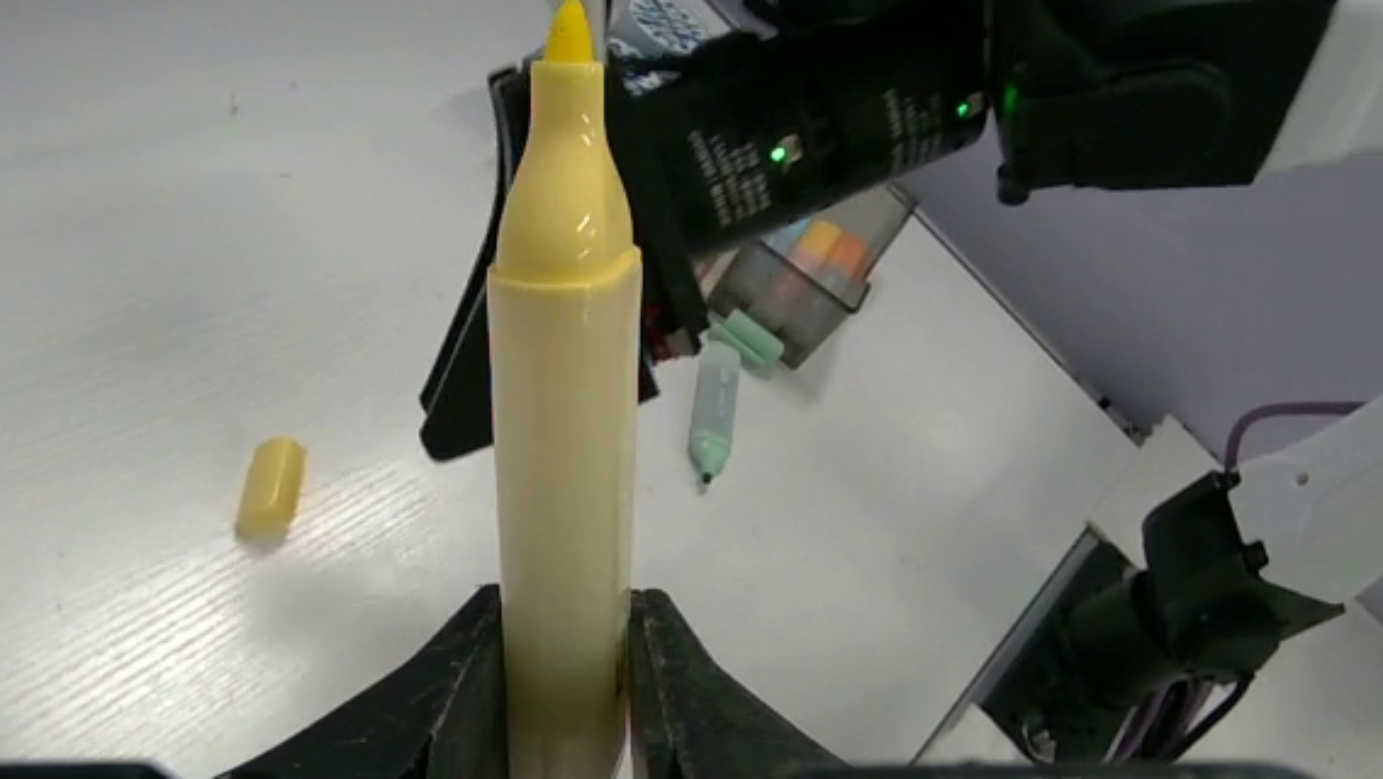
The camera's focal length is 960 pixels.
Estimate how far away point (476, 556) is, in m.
0.445
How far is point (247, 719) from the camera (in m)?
0.366
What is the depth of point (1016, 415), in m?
0.686
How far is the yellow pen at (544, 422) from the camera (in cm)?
10.4
